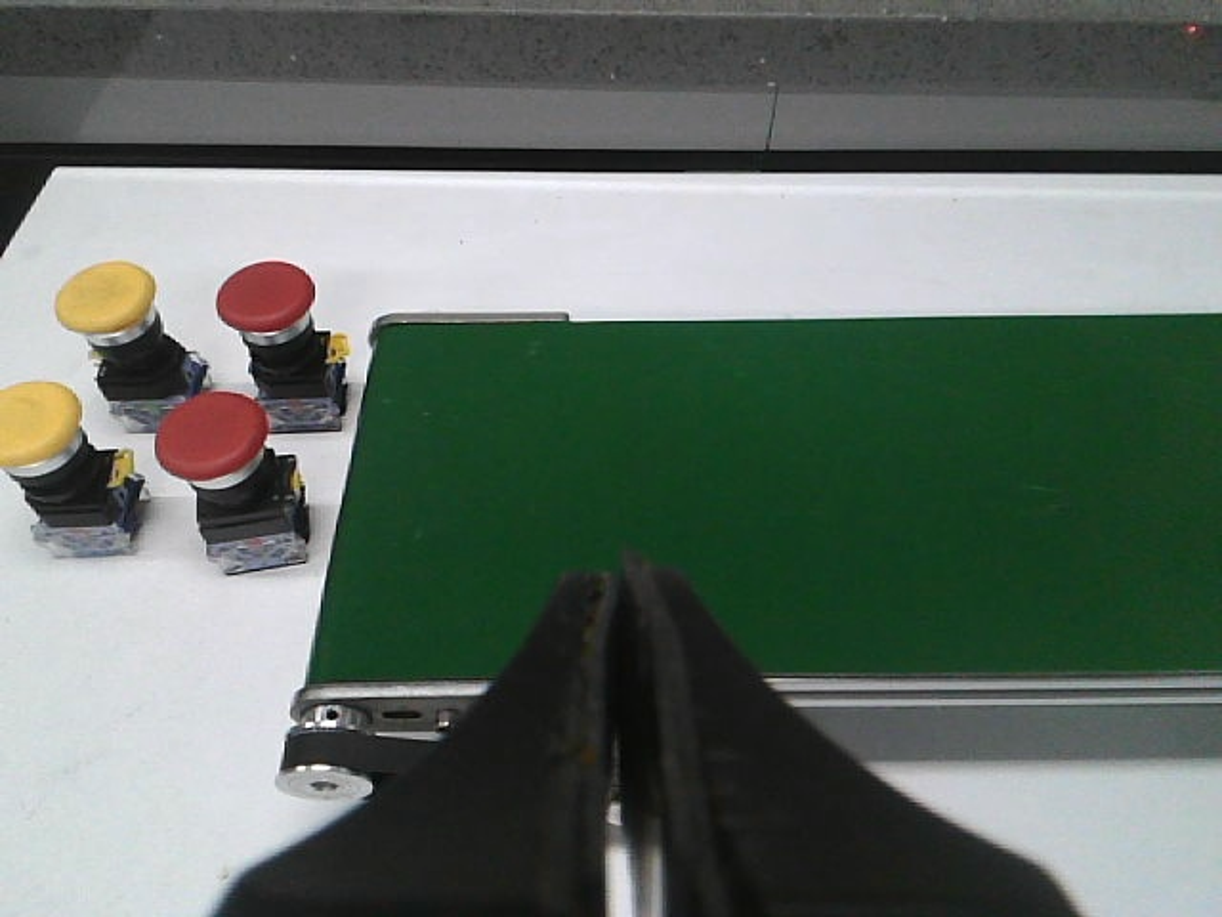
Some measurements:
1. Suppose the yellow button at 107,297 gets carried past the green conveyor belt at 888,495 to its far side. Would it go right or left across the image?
right
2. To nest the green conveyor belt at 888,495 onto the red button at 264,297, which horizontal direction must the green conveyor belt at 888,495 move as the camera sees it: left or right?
left
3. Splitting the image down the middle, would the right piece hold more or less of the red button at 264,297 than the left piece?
less
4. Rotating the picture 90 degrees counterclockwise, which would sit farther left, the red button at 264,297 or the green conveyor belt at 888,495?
the red button
